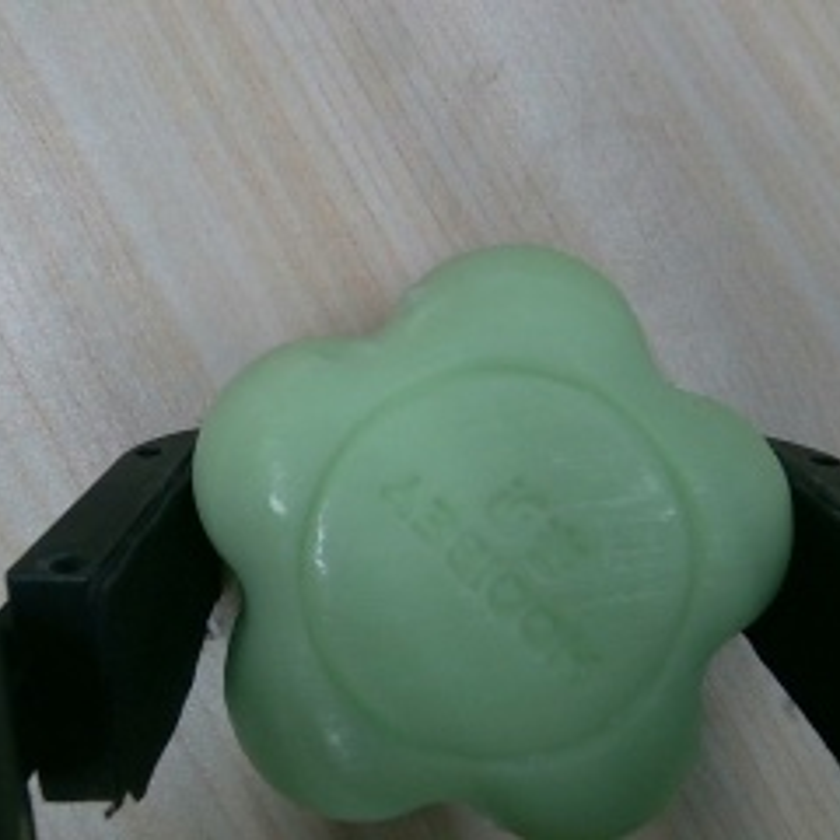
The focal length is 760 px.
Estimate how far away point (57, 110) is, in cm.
10.9
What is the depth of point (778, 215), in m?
0.113
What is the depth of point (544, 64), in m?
0.111
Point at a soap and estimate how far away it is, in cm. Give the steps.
Position in the image: (495, 516)
Edge pixels: (241, 588), (788, 507)
Size in pixels = sqrt((788 - 241)**2 + (588 - 507)**2) = 553 px
Actual size ~ 5.1 cm
Distance from the camera = focal length * actual size / size in pixels = 760 * 5.1 / 553 = 7.0 cm
